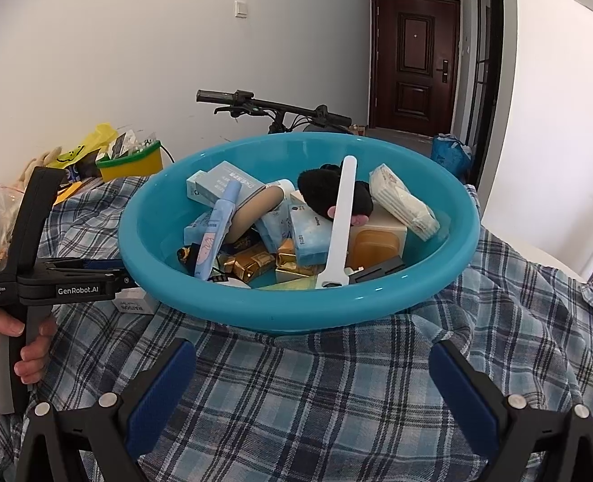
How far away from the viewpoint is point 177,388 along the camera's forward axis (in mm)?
84

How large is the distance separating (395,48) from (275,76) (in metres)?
2.72

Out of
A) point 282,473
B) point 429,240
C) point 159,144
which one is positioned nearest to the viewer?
point 282,473

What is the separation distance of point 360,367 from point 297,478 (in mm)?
96

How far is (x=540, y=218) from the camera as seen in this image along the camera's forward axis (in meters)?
1.09

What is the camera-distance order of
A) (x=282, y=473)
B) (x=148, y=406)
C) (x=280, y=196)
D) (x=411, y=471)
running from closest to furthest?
1. (x=148, y=406)
2. (x=411, y=471)
3. (x=282, y=473)
4. (x=280, y=196)

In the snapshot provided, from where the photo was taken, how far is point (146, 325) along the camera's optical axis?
0.23m

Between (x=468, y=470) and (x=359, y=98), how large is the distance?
12.139 ft

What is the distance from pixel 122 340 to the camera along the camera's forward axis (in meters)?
0.21

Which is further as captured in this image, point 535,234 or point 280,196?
point 535,234

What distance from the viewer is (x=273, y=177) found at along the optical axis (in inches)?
16.09

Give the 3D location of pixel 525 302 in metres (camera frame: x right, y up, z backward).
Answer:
(0.260, -0.065, -0.230)

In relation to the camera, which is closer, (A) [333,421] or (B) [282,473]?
(B) [282,473]

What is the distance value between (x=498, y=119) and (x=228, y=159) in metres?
1.49

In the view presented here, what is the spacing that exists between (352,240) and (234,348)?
5.54 inches

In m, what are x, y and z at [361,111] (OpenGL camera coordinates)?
(0.833, 1.736, -3.322)

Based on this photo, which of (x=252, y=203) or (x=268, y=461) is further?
(x=252, y=203)

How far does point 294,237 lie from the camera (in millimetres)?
243

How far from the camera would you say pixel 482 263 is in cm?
27.5

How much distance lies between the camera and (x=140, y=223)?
222mm

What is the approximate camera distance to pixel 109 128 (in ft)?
1.69

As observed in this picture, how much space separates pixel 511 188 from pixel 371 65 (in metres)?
3.09

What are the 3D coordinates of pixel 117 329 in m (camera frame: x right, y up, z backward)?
(-0.184, -0.086, -0.229)
